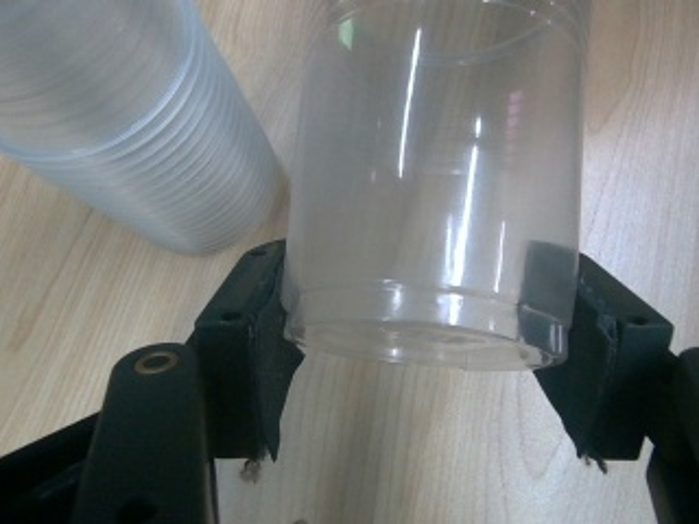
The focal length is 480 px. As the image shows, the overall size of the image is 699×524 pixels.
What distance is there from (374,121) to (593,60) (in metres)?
0.19

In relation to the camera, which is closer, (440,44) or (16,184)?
(440,44)

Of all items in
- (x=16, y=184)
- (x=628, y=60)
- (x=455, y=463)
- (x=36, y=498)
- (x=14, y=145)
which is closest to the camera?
(x=36, y=498)

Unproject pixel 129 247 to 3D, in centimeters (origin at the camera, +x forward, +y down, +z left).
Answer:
(21.9, -0.6, 9.9)

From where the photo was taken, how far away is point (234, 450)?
0.08 metres

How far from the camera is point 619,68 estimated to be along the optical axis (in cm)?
21.3

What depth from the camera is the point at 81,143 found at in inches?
4.88

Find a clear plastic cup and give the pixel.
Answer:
(440, 184)

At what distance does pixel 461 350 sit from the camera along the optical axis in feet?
0.27

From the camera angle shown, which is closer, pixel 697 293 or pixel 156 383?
pixel 156 383

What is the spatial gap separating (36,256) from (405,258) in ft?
0.70

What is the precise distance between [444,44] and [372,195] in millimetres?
27

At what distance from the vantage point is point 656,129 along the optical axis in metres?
0.20

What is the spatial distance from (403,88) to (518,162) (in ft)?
0.07

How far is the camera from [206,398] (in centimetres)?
7.6

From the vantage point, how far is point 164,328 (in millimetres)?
207

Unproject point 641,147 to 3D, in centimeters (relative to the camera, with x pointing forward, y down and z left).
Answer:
(20.2, -5.0, -12.8)

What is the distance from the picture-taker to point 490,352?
0.08 m
